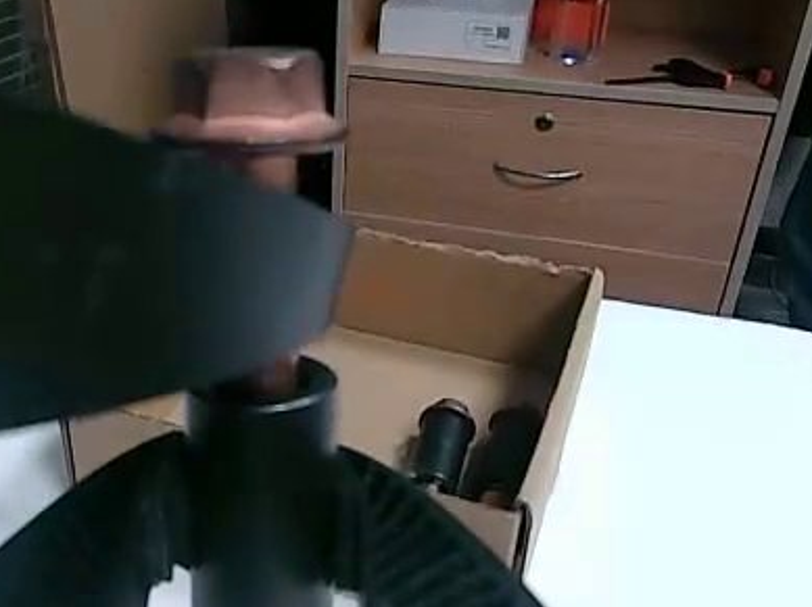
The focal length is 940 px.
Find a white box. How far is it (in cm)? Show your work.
Location: (487, 30)
Edges: (380, 12), (530, 23)
Size in the image = sqrt((530 - 380)^2 + (23 - 12)^2) = 150 px
True size ≈ 18.4 cm
Depth = focal length * true size / size in the image = 940 * 18.4 / 150 = 115.3 cm
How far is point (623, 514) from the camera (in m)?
0.324
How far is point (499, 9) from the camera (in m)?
1.161
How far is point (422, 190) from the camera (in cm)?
122.8
